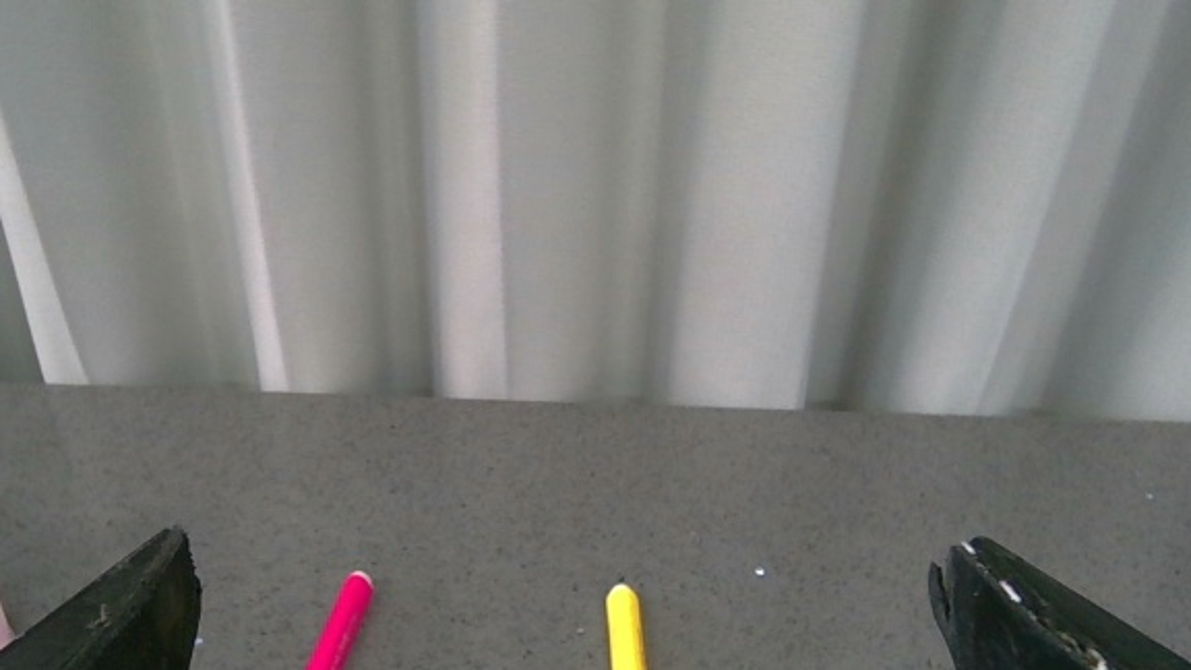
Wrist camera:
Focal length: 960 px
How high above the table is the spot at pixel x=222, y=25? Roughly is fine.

25 centimetres

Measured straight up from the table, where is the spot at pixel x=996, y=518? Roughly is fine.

0 centimetres

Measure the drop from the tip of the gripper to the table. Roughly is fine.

26 centimetres

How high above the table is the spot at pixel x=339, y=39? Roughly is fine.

24 centimetres

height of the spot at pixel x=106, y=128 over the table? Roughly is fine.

19 centimetres

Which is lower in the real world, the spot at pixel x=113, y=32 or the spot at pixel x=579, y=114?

the spot at pixel x=579, y=114

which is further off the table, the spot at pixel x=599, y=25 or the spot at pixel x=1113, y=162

the spot at pixel x=599, y=25

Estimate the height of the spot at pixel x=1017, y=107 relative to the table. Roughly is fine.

20 centimetres

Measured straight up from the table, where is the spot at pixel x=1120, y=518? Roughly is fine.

0 centimetres

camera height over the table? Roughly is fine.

33 centimetres

